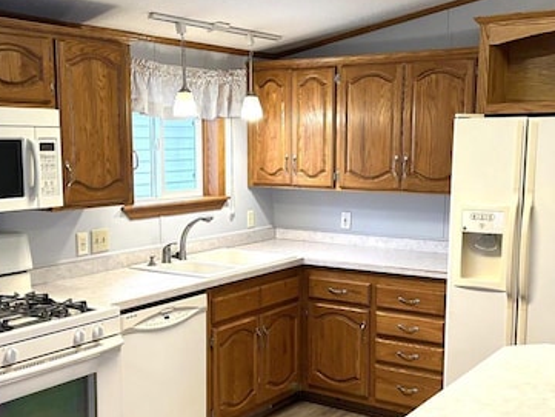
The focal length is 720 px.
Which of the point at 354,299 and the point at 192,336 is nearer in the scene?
the point at 192,336

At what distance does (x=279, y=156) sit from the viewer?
445 cm

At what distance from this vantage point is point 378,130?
4.07 meters

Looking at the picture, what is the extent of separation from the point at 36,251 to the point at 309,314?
157cm

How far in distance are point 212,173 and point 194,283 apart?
4.02 feet

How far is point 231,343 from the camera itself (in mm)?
3600

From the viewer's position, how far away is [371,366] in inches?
154

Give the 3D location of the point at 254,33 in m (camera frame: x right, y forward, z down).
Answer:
(-0.13, 4.06, -0.97)

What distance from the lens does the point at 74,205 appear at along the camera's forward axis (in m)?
3.06

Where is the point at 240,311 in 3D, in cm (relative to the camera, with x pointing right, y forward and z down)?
(-19, 364, 52)

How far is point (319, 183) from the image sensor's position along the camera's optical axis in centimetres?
430

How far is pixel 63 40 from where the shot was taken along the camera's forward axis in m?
2.97

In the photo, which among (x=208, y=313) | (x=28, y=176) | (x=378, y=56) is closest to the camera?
(x=28, y=176)

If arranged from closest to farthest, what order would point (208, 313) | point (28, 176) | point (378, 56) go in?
point (28, 176) < point (208, 313) < point (378, 56)

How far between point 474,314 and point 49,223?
2.07m

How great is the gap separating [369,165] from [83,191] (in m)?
1.70

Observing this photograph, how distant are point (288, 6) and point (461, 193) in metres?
1.26

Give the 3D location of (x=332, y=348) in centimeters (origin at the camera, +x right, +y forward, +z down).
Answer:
(31, 404, 79)

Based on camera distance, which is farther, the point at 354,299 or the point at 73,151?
the point at 354,299

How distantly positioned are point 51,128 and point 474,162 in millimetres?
1906

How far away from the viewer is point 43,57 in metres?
2.90

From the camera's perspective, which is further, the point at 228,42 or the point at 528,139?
the point at 228,42

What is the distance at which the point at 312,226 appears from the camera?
471cm
